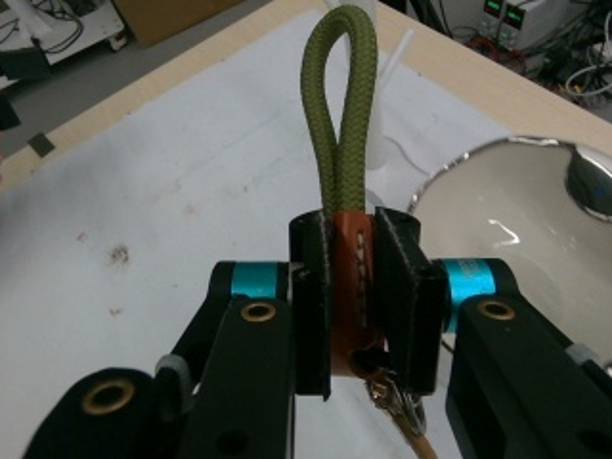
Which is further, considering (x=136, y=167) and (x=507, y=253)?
(x=136, y=167)

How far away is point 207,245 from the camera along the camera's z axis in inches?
14.12

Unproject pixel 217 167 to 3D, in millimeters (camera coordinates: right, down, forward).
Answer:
(-86, -60, 405)

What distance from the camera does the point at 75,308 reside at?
0.351m

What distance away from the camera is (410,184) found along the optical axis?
333 mm

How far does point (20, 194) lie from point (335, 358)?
18.63 inches

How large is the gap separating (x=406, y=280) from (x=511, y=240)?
227 mm

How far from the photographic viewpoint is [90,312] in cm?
34.6

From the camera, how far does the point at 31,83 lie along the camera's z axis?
174.8cm

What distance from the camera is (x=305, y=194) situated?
1.203 feet

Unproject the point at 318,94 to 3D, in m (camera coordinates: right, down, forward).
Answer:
(0.003, -0.036, 0.112)

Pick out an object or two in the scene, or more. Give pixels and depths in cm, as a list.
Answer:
- orange keychain (352, 287): 9.4 cm

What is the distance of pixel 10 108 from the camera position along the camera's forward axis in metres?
0.282

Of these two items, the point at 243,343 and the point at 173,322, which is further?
the point at 173,322

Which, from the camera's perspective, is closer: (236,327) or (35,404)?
(236,327)

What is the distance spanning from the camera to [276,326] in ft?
0.217

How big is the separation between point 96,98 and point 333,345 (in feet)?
5.865

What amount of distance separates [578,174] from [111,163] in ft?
1.365
